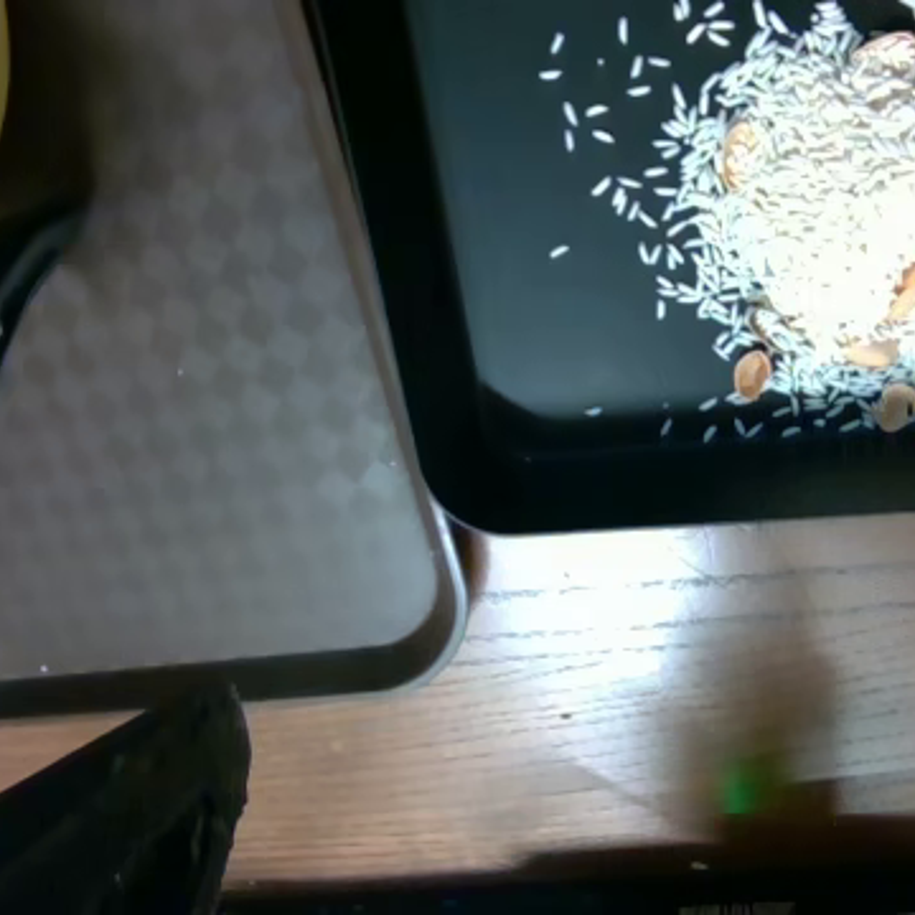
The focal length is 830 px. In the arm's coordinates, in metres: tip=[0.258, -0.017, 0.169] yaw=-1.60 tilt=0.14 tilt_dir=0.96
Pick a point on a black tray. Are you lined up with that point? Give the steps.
Black tray: pixel (532, 341)
Going straight down, the gripper lands at: (652, 368)
Offset right in the picture ~ -0.039 m
Offset up in the picture ~ 0.008 m
Picture right, in the arm's axes = (cos(yaw), sin(yaw)) = (cos(-1.60), sin(-1.60)) = (-0.029, -1.000)
Picture up, in the arm's axes = (-sin(yaw), cos(yaw)) = (1.000, -0.029)
Move = offset right * picture right + offset up * picture up = -0.039 * (-0.029, -1.000) + 0.008 * (1.000, -0.029) = (0.009, 0.039) m
Target = tip + move = (0.258, -0.017) + (0.009, 0.039) = (0.267, 0.022) m
Distance to move = sqrt(0.009**2 + 0.039**2) = 0.040 m
Lined up (within 0.02 m)? 0.040 >= 0.02, so no
